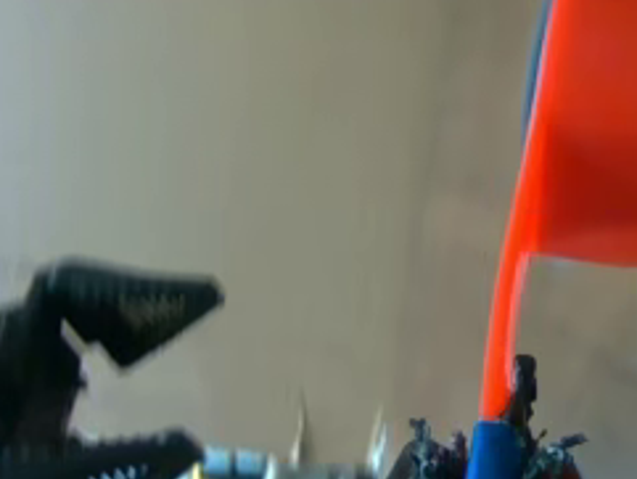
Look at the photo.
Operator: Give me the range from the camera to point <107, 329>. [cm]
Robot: Somewhere near 46.5 centimeters.
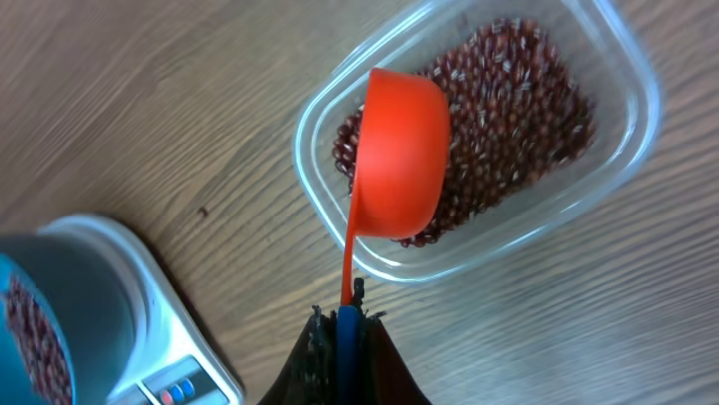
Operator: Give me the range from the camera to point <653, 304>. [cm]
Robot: Somewhere near 22.6 centimeters.
